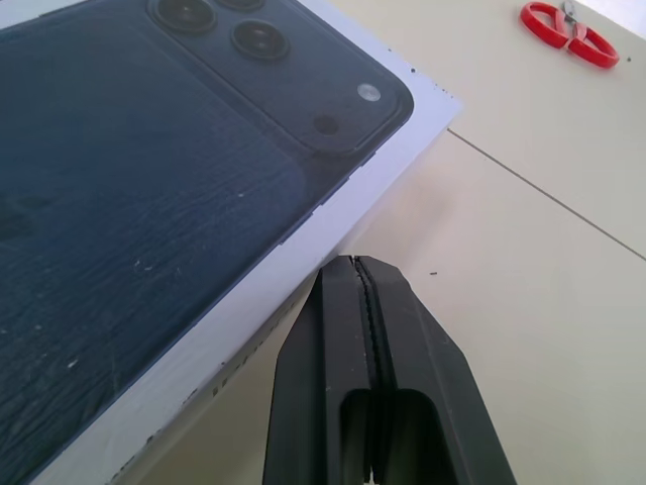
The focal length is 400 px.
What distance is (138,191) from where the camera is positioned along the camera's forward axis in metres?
0.083

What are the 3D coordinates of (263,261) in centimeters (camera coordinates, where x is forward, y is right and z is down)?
(8.3, -1.1, 0.4)

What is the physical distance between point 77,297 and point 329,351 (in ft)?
0.152

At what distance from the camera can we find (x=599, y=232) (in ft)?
0.684

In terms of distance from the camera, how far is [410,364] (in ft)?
0.199

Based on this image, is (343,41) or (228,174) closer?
(228,174)

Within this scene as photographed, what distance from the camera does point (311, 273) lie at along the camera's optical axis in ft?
0.285

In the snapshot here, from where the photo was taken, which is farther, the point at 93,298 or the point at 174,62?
the point at 174,62

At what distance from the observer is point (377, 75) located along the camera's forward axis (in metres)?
0.122

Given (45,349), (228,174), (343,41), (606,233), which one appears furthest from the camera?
(606,233)

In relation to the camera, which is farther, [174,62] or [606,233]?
[606,233]

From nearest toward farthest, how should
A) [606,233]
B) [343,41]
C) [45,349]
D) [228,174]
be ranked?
[45,349]
[228,174]
[343,41]
[606,233]

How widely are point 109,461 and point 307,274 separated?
0.153 feet

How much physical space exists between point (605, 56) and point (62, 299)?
42.9cm

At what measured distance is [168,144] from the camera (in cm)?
9.1

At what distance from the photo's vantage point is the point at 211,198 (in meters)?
0.087

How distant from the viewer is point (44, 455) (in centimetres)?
6.0

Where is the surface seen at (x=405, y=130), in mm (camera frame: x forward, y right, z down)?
(112, 24, -31)

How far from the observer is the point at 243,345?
0.075 meters

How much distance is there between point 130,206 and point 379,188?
2.21 inches

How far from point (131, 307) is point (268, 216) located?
3.3 cm

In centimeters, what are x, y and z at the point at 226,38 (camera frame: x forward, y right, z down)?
(11.3, -2.6, -5.8)
